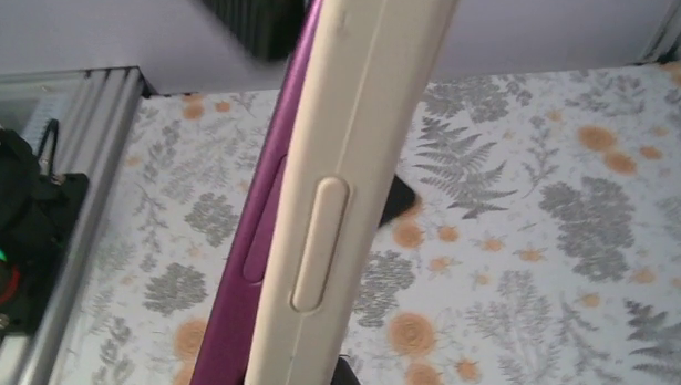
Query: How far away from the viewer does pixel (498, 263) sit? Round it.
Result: About 47 centimetres
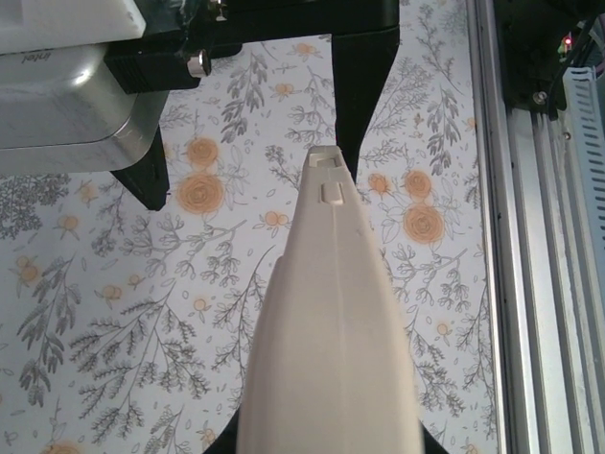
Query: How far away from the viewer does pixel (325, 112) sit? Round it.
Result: About 41 centimetres
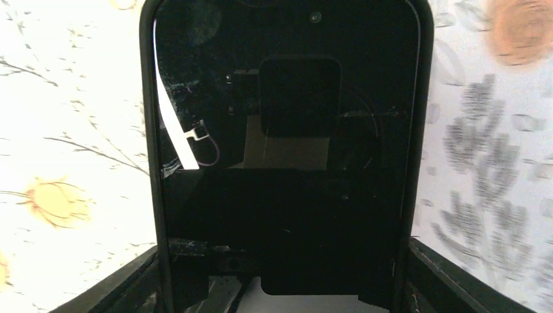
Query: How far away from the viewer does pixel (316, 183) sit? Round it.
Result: About 8 centimetres
